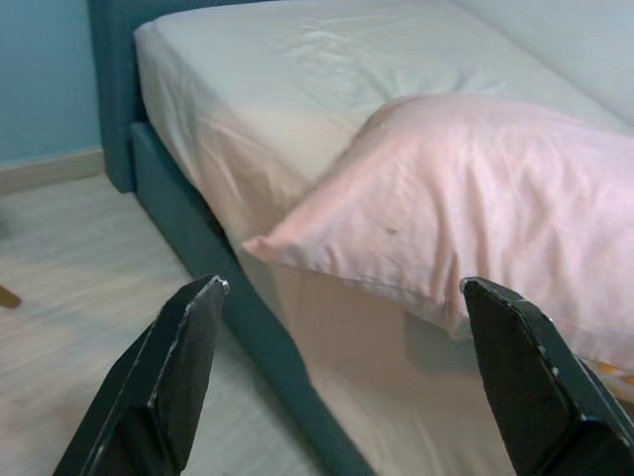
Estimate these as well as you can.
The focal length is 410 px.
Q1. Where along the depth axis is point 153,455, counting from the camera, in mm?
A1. 70

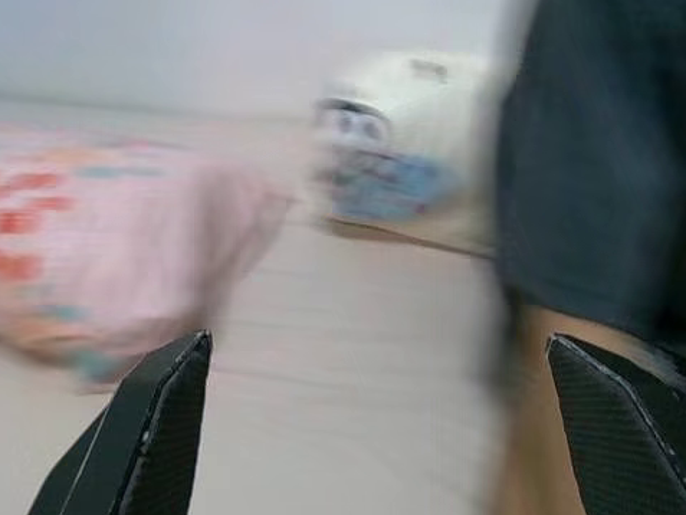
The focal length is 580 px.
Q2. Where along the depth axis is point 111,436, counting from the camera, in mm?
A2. 77

